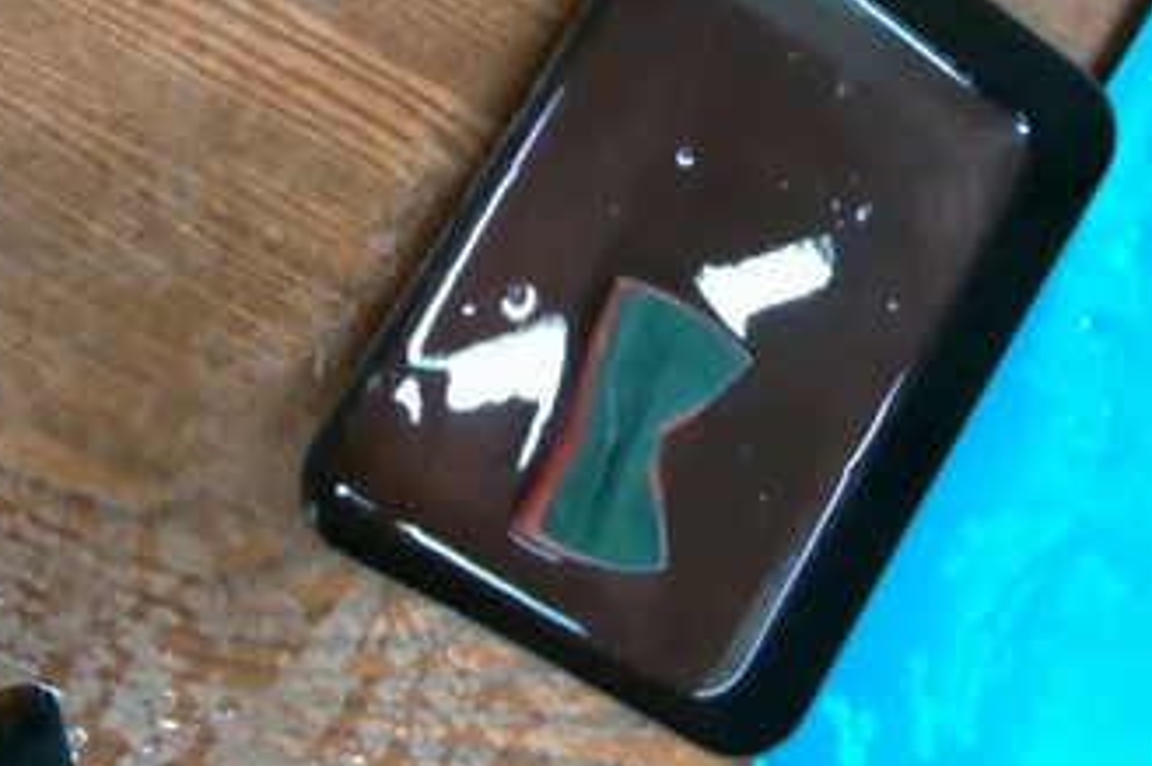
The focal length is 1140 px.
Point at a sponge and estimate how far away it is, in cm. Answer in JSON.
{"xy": [663, 362], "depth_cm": 40.5}
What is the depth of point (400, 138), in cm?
38.3
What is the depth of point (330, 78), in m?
0.377
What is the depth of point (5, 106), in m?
0.353
